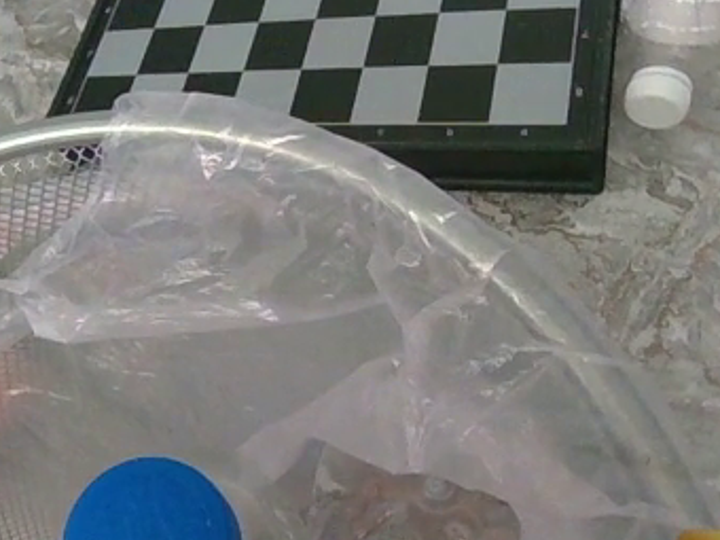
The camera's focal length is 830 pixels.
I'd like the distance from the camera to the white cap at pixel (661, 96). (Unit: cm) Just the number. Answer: 42.2
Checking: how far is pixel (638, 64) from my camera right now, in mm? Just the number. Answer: 460
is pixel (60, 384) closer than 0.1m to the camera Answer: No
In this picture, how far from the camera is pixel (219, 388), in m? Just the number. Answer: 0.226
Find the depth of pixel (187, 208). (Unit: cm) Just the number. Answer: 19.0
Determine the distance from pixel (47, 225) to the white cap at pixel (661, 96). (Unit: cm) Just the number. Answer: 32.4
